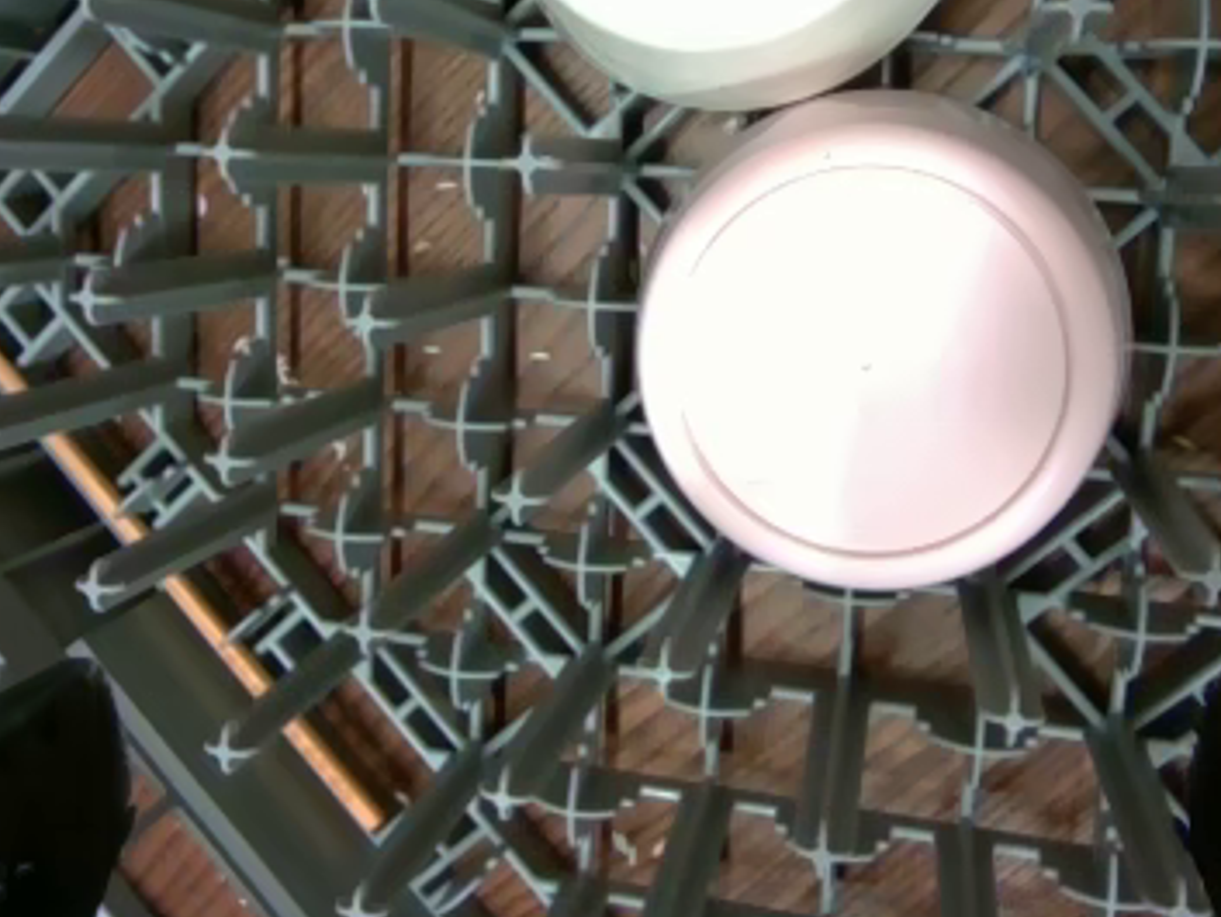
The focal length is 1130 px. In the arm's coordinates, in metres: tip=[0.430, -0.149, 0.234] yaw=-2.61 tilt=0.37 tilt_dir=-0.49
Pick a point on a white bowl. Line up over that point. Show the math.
White bowl: pixel (883, 351)
Going straight down, the gripper lands at: (792, 400)
Offset right in the image ≈ 0.018 m
Offset up in the image ≈ 0.011 m
Image right, in the arm's axes = (cos(yaw), sin(yaw)) = (cos(-2.61), sin(-2.61)) = (-0.862, -0.507)
Image up, in the arm's axes = (-sin(yaw), cos(yaw)) = (0.507, -0.862)
Move = offset right * image right + offset up * image up = 0.018 * (-0.862, -0.507) + 0.011 * (0.507, -0.862) = (-0.010, -0.019) m
Goal = tip + move = (0.430, -0.149) + (-0.010, -0.019) = (0.420, -0.168) m
Length of the move = sqrt((-0.010)^2 + (-0.019)^2) = 0.021 m
Lined up before the move (within 0.02 m)? 0.021 >= 0.02, so no
